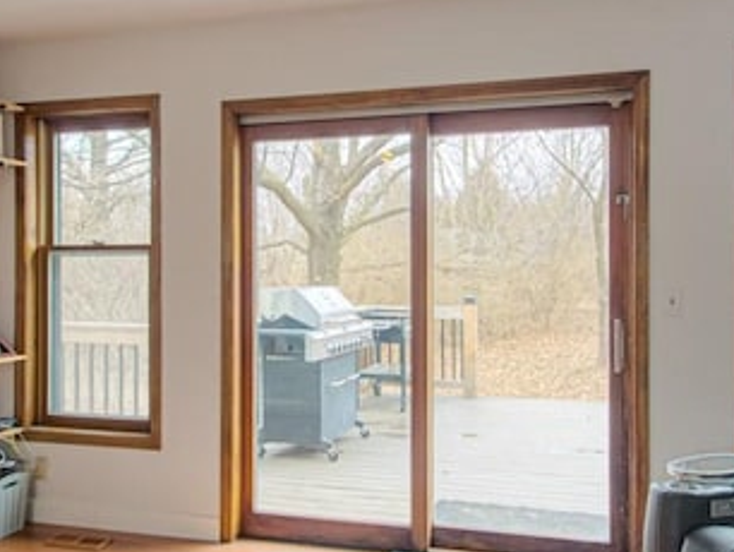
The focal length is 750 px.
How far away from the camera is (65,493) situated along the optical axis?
4155mm

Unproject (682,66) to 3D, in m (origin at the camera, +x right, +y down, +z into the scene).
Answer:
(1.37, -0.91, 3.25)

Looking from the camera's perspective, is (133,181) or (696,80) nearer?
(696,80)

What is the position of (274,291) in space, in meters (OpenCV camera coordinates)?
(-0.48, 0.08, 4.00)

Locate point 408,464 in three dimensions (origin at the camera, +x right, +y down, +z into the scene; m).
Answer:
(0.22, 0.95, 3.78)

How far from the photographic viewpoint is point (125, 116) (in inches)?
164

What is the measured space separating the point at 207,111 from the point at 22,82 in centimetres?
115

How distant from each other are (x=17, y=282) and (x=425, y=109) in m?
2.44

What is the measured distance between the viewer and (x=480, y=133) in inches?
144

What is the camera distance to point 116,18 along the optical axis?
387 centimetres

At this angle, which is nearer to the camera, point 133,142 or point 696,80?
point 696,80

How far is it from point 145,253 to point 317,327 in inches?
41.7

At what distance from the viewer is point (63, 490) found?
416 centimetres

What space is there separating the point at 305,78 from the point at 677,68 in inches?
68.4

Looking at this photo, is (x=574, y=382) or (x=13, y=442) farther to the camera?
(x=13, y=442)

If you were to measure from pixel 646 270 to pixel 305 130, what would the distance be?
181cm

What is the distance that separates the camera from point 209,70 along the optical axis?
3.93m

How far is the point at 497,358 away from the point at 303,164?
1.41m

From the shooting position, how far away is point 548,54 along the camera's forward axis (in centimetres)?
342

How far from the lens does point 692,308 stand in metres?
3.22

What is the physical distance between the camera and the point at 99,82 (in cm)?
411
